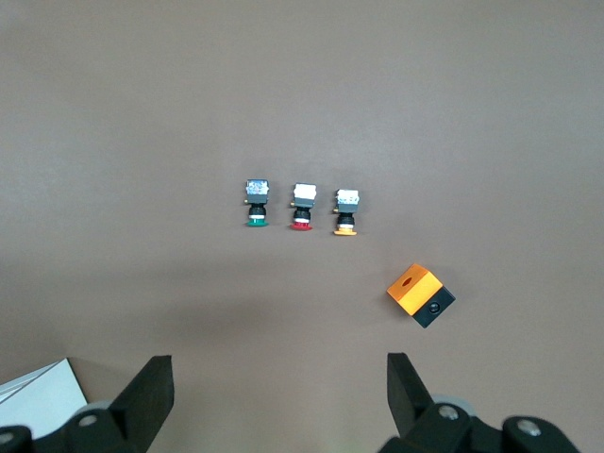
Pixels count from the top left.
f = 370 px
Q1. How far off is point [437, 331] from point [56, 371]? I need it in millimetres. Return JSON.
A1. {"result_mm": 668}

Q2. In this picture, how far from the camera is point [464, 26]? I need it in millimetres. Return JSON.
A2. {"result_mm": 620}

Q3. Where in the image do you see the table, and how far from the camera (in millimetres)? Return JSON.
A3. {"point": [279, 373], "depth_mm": 667}

